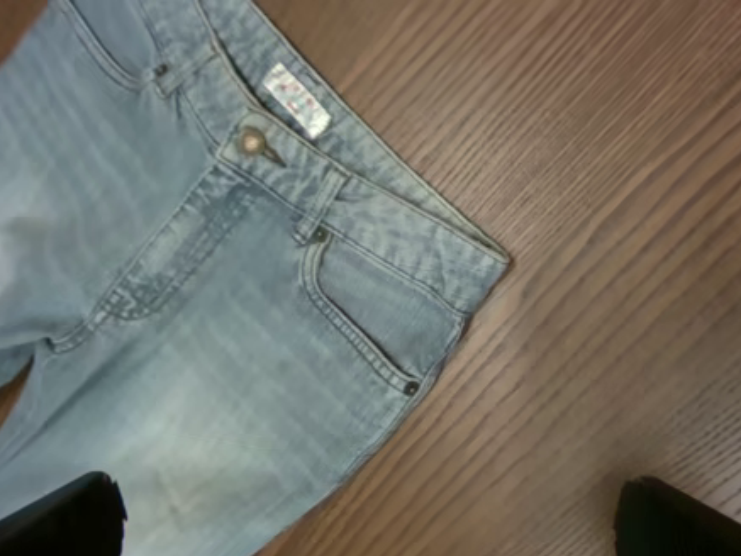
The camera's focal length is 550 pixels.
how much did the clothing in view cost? Can't tell the price from a photo.
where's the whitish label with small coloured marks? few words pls inside the back of the waistband
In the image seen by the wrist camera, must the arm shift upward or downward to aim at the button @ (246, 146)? Up, in the image.
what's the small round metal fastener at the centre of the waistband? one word button
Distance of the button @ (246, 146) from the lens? The button @ (246, 146) sits about 365 mm away.
